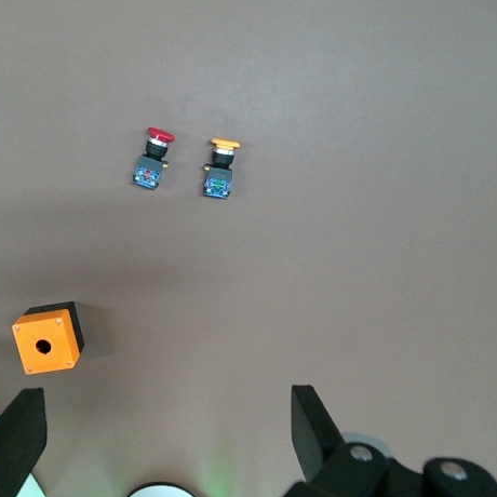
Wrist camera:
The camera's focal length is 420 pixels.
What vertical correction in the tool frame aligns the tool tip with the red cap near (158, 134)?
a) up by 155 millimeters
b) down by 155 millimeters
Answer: a
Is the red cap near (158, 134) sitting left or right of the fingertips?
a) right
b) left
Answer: b
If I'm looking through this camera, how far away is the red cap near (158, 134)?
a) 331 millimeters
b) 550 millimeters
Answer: b
